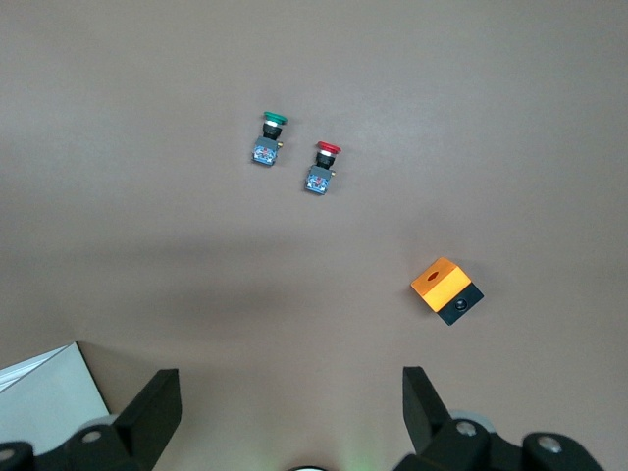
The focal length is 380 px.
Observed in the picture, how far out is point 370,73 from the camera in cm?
59.3

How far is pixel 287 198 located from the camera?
0.625 meters

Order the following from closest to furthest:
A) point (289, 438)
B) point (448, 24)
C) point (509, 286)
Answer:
1. point (448, 24)
2. point (509, 286)
3. point (289, 438)

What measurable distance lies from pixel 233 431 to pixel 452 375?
0.412 m

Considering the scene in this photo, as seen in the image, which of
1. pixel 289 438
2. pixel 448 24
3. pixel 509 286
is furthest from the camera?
pixel 289 438

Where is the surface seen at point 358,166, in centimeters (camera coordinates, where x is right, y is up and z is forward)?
(6.9, 11.5, 61.7)

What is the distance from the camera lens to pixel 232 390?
678 millimetres

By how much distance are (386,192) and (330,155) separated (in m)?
0.114

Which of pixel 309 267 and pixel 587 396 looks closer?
pixel 309 267

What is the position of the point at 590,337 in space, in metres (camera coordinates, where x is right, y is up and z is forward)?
(0.486, -0.177, 0.667)

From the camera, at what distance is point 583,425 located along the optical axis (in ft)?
2.282

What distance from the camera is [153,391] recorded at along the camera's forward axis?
0.132 meters

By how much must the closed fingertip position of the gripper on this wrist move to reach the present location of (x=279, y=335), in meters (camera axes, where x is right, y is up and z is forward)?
(-0.054, -0.111, 0.498)

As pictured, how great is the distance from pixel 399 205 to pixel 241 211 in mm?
261

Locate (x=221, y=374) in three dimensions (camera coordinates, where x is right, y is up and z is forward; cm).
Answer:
(-16.9, -24.4, 67.2)

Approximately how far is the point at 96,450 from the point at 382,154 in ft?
1.881

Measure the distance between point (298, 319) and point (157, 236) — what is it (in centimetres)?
27.6

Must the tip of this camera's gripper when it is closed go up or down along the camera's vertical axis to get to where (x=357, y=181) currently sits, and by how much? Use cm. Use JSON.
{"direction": "up", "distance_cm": 15.1}

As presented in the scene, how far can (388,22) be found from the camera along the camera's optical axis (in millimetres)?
581

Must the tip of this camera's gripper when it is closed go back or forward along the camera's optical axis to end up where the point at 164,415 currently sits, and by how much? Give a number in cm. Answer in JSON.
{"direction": "back", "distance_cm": 2.8}

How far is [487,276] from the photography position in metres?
0.647

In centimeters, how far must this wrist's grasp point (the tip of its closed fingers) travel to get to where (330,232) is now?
47.6

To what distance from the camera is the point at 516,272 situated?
25.46 inches

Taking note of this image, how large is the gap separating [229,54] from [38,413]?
1.953ft

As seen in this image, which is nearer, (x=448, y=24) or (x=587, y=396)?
(x=448, y=24)

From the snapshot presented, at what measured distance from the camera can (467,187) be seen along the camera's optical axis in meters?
0.623

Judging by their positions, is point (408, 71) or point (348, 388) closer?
point (408, 71)
